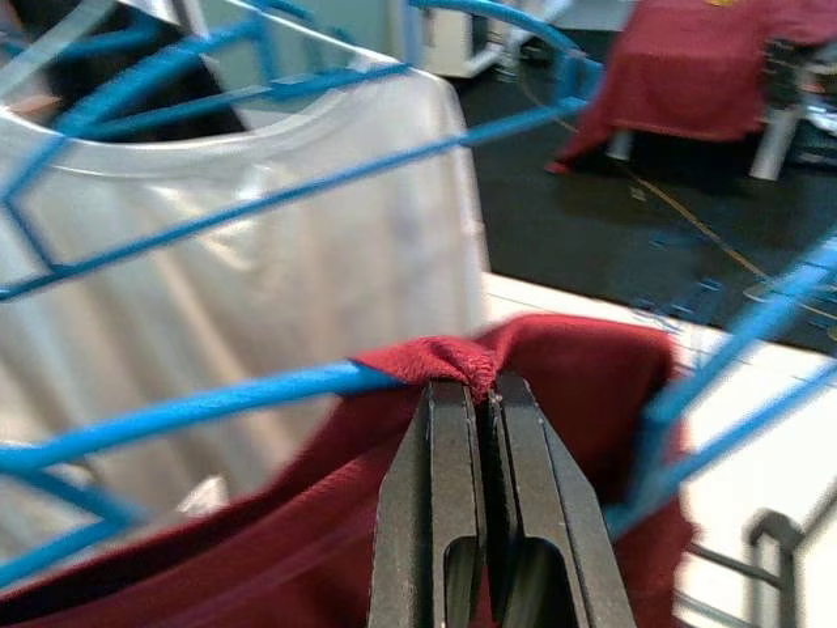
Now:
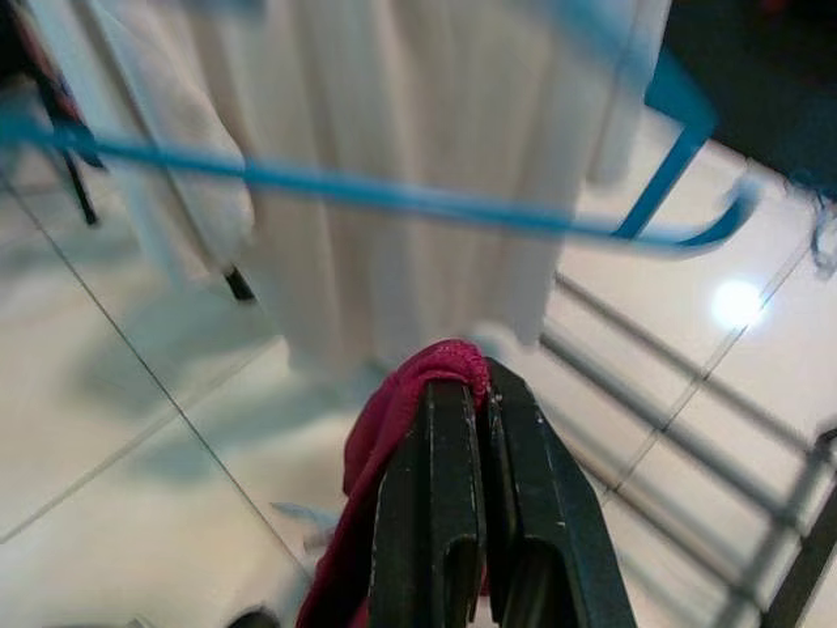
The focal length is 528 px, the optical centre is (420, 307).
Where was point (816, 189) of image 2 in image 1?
[655, 312]
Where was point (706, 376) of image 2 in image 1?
hidden
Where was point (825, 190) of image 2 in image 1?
[664, 310]
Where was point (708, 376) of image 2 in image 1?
hidden
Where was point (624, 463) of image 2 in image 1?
out of view
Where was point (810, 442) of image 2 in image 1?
[743, 551]
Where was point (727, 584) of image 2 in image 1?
out of view
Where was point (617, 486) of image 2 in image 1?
out of view
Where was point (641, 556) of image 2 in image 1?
out of view
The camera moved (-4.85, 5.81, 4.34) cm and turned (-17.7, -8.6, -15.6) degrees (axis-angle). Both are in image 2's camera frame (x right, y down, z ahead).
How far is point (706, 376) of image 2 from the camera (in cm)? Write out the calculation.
Match in image 1: hidden, so can't triangulate
Depth by eye ≈ 82.9 cm
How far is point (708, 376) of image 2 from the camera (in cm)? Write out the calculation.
Match in image 1: hidden, so can't triangulate
Depth by eye ≈ 82.9 cm
